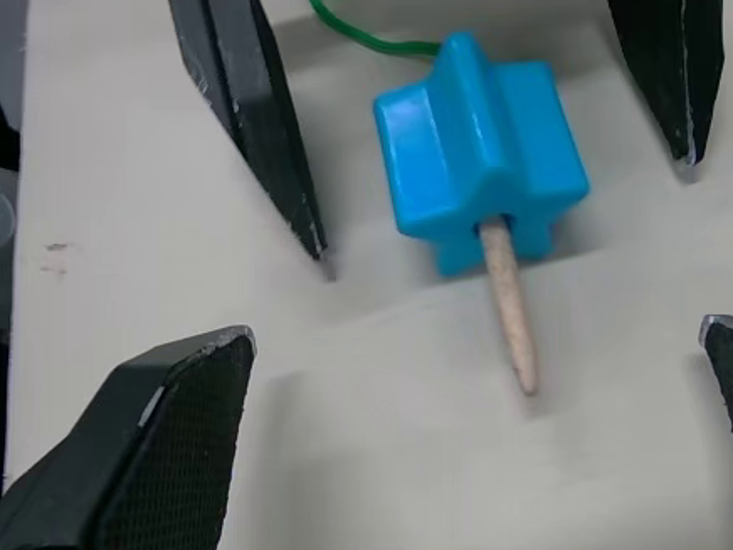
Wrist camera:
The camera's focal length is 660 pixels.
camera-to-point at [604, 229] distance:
0.121 meters.
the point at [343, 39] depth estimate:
0.156 meters.
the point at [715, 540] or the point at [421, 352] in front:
The point at [715, 540].
